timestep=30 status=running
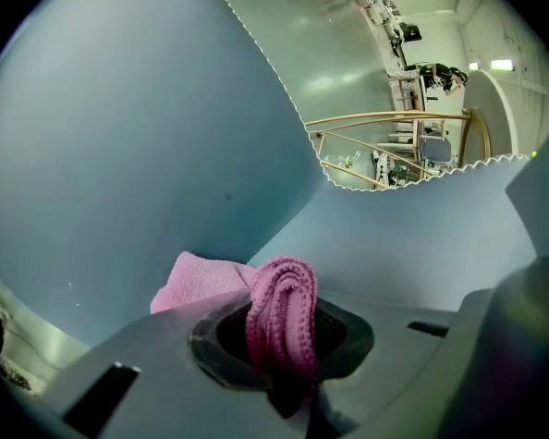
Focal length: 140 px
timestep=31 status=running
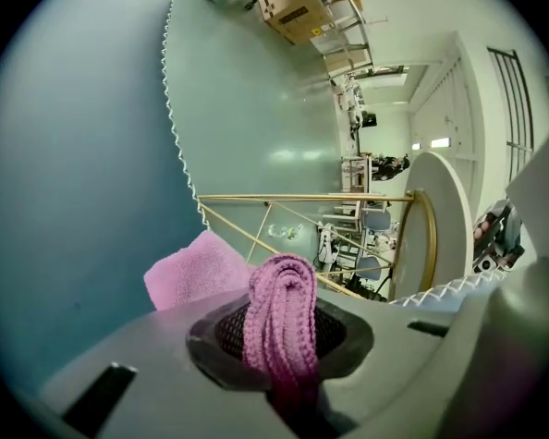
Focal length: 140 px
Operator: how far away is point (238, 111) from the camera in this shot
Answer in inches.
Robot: 24.1 inches
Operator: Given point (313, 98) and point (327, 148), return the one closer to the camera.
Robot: point (313, 98)
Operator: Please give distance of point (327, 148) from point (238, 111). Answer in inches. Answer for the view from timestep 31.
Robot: 57.2 inches
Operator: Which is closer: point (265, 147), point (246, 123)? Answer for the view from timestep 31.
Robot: point (246, 123)
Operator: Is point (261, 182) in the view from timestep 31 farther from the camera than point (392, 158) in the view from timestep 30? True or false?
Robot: false
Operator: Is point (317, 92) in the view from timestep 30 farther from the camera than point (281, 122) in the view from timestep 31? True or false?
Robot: false
